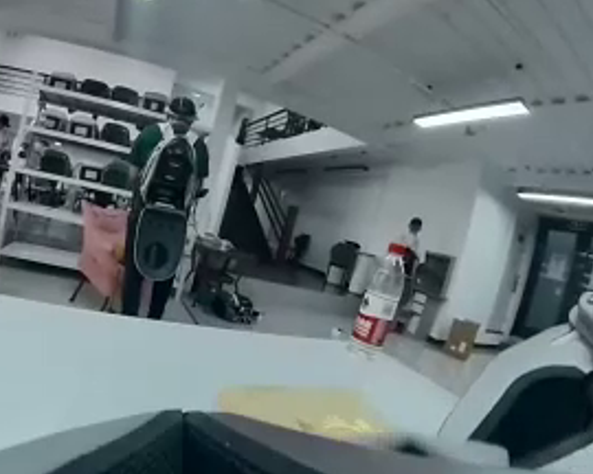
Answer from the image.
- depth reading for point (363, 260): 5.57 metres
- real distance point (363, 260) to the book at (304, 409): 5.38 metres
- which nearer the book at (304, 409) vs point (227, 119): the book at (304, 409)
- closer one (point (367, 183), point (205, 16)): point (205, 16)
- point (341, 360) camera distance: 0.62 metres
